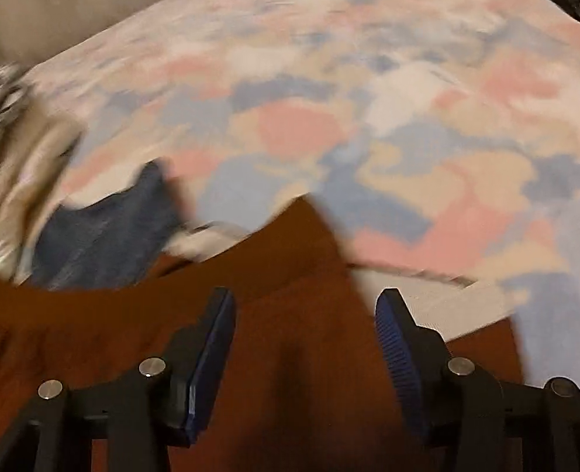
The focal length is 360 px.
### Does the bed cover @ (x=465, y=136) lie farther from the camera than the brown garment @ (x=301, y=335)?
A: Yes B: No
A: Yes

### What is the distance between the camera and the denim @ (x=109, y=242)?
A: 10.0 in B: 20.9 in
A: 10.0 in

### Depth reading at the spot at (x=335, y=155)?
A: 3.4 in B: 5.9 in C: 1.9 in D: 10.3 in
D: 10.3 in

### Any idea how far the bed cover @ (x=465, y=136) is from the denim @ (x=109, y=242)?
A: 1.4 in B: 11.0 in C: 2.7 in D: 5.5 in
B: 11.0 in

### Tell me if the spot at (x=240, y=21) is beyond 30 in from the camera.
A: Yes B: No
B: No

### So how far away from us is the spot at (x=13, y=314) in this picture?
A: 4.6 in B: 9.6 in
B: 9.6 in

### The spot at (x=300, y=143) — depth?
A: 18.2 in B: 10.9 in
B: 10.9 in

